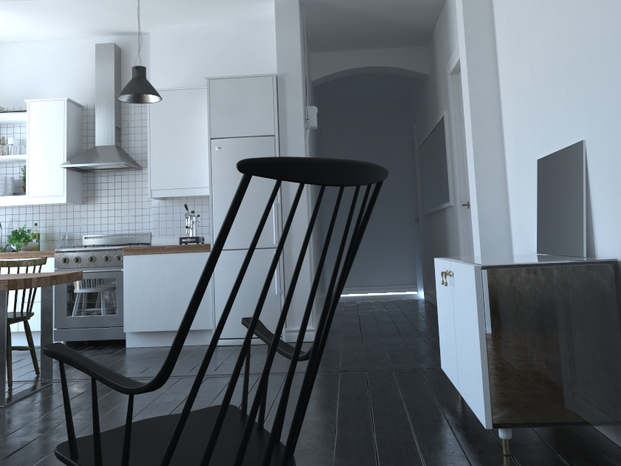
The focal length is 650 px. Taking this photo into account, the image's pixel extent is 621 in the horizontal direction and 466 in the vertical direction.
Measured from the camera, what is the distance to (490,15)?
13.9 ft

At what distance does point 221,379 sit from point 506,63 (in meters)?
2.71

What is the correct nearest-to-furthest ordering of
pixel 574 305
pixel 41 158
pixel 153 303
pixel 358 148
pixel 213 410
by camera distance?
pixel 213 410 → pixel 153 303 → pixel 41 158 → pixel 574 305 → pixel 358 148

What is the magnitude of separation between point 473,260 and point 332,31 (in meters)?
5.51

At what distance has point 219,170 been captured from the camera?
18.9ft

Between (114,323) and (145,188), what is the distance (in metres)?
1.43

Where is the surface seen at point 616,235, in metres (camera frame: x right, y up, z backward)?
(1.19, -0.01, -2.55)

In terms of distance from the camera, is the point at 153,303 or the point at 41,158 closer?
the point at 153,303

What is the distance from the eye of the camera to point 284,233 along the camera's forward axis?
1219 millimetres

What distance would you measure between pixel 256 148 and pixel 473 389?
3.47 metres

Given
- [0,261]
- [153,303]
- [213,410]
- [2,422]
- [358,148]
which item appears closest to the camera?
[213,410]

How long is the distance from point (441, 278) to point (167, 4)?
3.88m

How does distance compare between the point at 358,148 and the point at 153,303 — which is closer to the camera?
the point at 153,303

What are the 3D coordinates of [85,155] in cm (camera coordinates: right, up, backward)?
(-220, 76, -631)

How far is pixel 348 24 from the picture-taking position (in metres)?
6.61

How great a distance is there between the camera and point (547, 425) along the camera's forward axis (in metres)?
3.22

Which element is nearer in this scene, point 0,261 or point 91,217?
point 0,261

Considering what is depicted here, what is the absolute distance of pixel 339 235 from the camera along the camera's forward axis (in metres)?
10.6

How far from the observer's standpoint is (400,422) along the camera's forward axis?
10.3 ft

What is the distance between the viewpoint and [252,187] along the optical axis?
5.71 metres

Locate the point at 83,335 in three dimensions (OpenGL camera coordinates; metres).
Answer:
(-2.05, -0.92, -6.00)

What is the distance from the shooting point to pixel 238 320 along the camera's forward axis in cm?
571

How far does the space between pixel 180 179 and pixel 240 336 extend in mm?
1563
